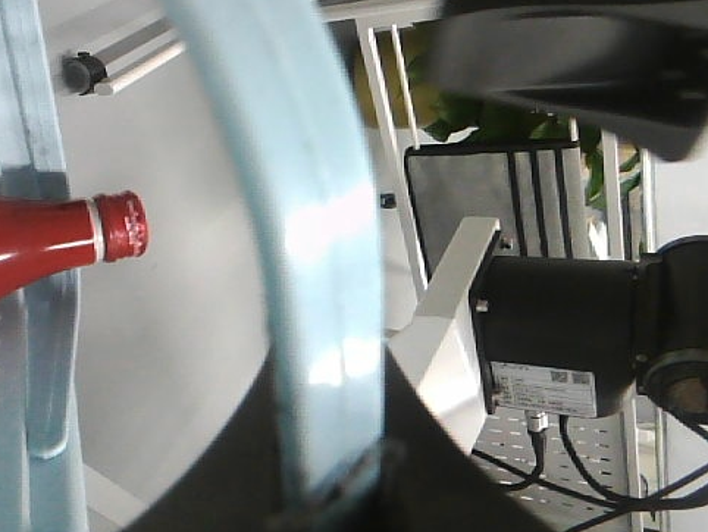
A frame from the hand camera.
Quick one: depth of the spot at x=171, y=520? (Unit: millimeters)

Close to 70 mm.

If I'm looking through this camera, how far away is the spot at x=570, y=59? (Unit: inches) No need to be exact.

I'd estimate 7 in.

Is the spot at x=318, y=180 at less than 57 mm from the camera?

no

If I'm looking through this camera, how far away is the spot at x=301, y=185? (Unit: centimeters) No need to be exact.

Somewhere near 7 cm.

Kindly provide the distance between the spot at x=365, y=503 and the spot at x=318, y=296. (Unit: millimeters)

roughly 25 mm

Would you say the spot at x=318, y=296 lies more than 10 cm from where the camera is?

no

